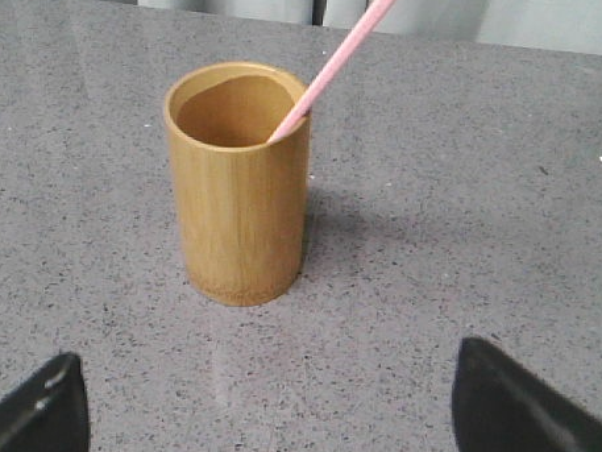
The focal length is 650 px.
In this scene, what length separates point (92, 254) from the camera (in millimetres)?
434

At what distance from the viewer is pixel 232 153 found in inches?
12.49

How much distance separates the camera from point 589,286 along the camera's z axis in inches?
17.32

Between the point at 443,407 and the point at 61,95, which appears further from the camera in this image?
the point at 61,95

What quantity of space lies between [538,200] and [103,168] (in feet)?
1.088

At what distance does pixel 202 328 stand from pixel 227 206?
0.094 metres

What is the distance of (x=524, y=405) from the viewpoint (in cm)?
9.2

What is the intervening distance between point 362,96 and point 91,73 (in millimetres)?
249

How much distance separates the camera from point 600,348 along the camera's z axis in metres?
0.406

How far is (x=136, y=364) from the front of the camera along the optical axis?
37.7 cm

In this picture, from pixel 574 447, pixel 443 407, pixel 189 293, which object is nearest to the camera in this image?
pixel 574 447

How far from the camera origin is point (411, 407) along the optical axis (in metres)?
0.369

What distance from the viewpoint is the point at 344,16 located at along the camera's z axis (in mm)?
665

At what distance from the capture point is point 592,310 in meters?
0.426

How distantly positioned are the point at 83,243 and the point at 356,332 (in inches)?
7.70

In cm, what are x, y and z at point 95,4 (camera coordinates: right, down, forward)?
(-21.8, -23.5, 67.7)

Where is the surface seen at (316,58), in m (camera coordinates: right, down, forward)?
(0.015, -0.160, 0.622)

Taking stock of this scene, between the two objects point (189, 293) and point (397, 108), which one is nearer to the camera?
point (189, 293)

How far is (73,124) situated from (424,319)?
327 mm

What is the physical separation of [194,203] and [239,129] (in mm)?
70

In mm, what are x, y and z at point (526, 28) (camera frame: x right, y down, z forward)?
(228, -201, 674)

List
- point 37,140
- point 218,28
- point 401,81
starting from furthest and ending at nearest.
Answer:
point 218,28 > point 401,81 > point 37,140

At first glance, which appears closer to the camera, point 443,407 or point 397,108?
point 443,407
